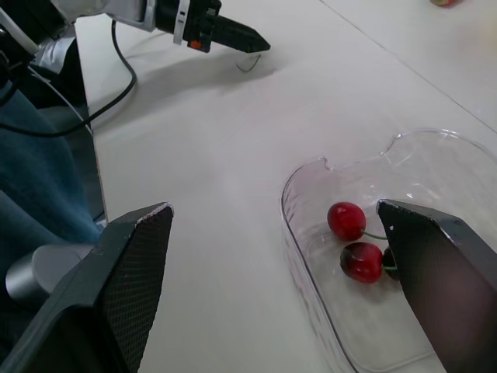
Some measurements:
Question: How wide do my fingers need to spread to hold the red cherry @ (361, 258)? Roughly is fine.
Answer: 3 cm

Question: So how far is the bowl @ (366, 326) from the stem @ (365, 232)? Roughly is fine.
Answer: 7 cm

